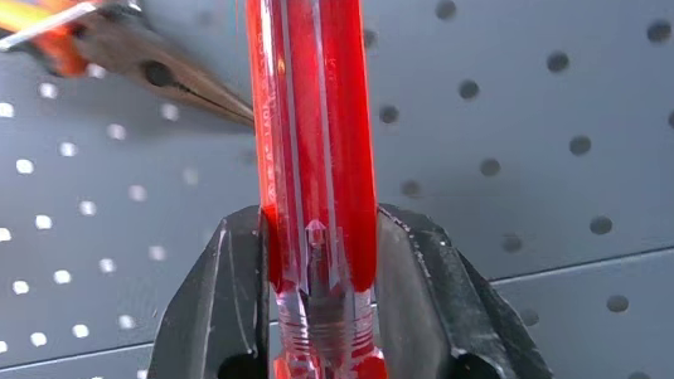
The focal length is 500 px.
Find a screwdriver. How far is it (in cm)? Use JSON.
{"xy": [301, 5], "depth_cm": 9.5}
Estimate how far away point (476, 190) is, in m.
0.170
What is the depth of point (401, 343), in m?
0.082
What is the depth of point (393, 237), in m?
0.093
